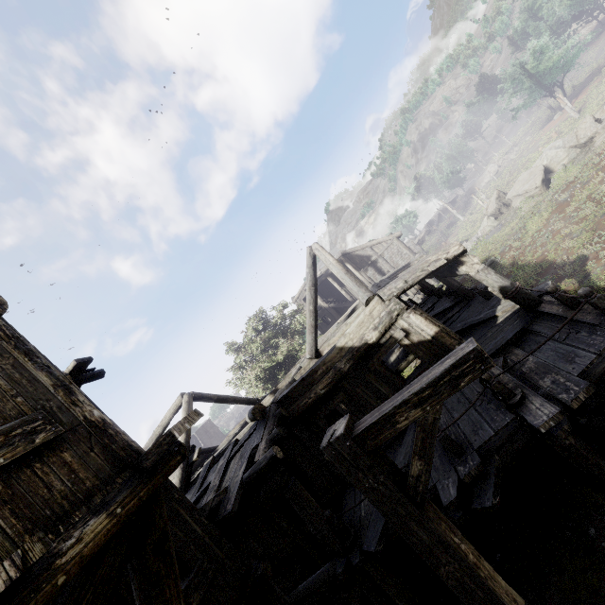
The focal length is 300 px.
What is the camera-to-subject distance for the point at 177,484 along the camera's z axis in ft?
34.4

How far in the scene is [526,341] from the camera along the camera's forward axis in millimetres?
7320

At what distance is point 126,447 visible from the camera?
3.17 m

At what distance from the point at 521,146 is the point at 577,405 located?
63.0 m

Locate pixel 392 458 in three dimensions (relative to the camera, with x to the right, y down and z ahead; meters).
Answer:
(2.35, 4.04, 7.86)

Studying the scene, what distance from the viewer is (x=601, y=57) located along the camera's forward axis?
45312 mm

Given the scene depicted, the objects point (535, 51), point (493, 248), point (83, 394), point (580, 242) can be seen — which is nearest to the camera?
point (83, 394)

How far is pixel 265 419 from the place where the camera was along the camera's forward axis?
858cm

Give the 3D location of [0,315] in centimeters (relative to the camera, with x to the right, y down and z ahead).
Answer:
(-340, 14, 341)

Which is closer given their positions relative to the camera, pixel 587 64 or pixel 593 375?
pixel 593 375

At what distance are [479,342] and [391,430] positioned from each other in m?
7.78

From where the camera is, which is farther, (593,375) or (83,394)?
(593,375)

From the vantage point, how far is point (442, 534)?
2.46 m

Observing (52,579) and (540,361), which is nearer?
(52,579)

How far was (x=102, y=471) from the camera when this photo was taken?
114 inches

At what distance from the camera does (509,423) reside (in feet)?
18.5

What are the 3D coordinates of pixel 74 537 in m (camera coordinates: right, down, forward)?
(-1.72, 1.77, 2.29)

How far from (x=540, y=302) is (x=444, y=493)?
5186mm

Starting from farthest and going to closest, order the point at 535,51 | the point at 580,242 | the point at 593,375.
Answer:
the point at 535,51
the point at 580,242
the point at 593,375

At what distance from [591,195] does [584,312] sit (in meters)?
11.0

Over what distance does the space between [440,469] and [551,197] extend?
16.2 meters

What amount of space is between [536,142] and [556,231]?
4234 cm

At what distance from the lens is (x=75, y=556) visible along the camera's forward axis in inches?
86.7
